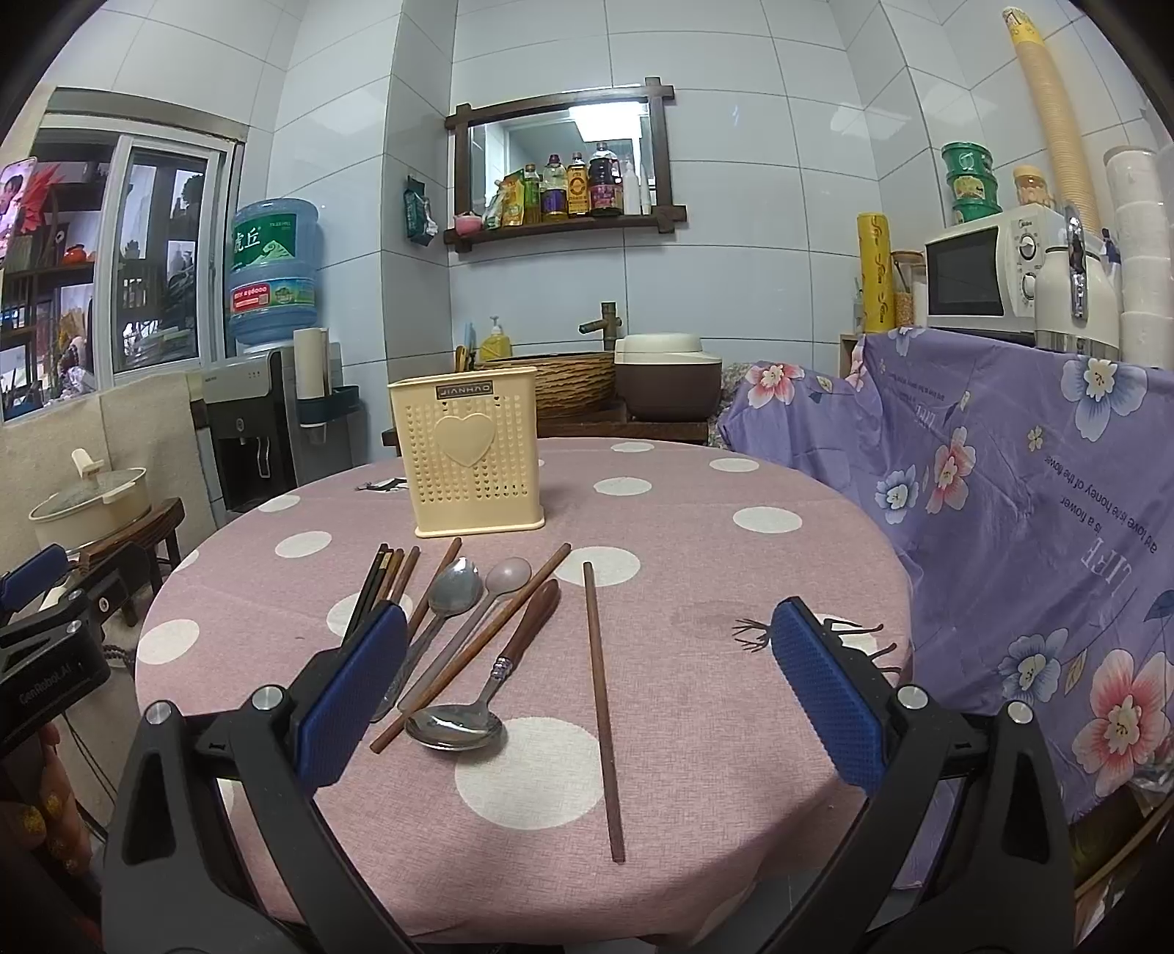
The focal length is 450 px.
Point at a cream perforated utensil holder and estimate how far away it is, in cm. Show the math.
Location: (469, 450)
Edge pixels: (403, 457), (536, 447)
Apparent size = √((536 - 403)² + (457 - 447)²) = 133 px
Actual size ≈ 12.9 cm
Distance = focal length · actual size / apparent size = 450 · 12.9 / 133 = 43.6 cm
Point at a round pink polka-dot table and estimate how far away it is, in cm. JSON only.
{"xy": [704, 529], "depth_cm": 42.1}
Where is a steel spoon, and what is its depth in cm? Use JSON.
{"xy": [456, 726], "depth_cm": 18.2}
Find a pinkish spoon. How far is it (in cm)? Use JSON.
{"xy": [510, 574], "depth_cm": 33.1}
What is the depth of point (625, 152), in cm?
118.2
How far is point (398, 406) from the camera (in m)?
0.390
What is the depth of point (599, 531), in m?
0.429
